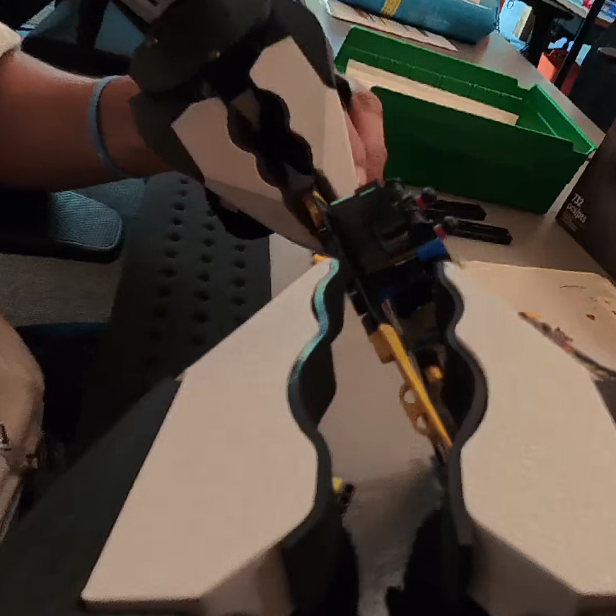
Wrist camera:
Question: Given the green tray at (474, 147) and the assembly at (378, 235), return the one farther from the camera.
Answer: green tray

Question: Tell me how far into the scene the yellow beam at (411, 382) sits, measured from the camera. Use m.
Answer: 0.143

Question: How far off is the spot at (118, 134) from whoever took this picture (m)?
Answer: 0.412

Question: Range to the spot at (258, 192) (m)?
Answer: 0.223

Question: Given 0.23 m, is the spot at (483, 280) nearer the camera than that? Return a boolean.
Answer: False

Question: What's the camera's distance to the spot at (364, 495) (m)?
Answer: 0.328

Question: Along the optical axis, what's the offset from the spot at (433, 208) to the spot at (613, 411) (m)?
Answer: -0.539

